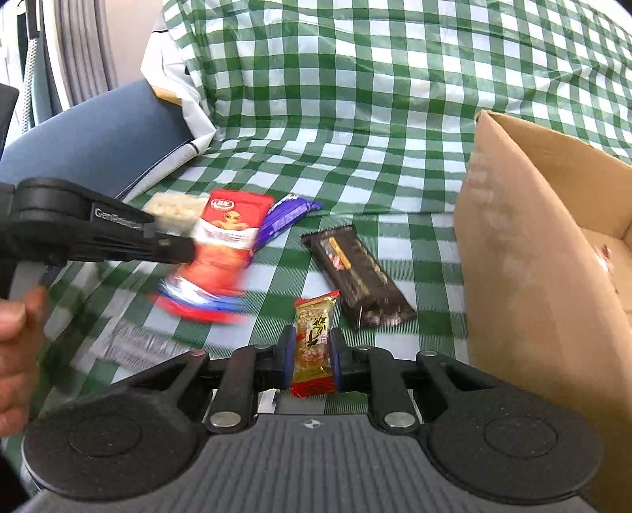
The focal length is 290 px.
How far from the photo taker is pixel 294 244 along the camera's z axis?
0.946 ft

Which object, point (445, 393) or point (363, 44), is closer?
point (445, 393)

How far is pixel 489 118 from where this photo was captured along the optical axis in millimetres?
192

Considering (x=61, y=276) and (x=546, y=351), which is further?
(x=61, y=276)

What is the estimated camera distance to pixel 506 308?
0.464ft

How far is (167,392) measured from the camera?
63mm

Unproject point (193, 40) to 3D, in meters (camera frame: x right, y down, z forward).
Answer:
(-0.206, -0.390, 0.372)

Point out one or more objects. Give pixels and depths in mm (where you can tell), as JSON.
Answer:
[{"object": "small red-and-gold peanut candy", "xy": [314, 339]}, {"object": "white bag", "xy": [170, 79], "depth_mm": 369}, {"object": "clear wrapper", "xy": [134, 347]}, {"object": "dark chocolate bar", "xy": [356, 272], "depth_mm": 239}, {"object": "open cardboard box", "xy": [533, 257], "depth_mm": 116}, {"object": "purple wrapper", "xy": [288, 213], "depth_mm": 294}]

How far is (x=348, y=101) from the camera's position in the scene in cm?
44.1

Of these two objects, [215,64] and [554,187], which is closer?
[554,187]

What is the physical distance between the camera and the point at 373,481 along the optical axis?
4.0cm

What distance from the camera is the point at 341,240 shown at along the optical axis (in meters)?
0.272

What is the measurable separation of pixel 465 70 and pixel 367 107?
19.2cm

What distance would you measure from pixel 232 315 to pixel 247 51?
45.2 cm

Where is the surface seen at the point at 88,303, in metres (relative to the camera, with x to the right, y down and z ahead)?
(-0.220, 0.038, 0.228)

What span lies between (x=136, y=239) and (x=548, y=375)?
19.9cm

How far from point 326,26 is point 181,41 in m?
0.249

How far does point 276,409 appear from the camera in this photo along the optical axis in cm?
16.7
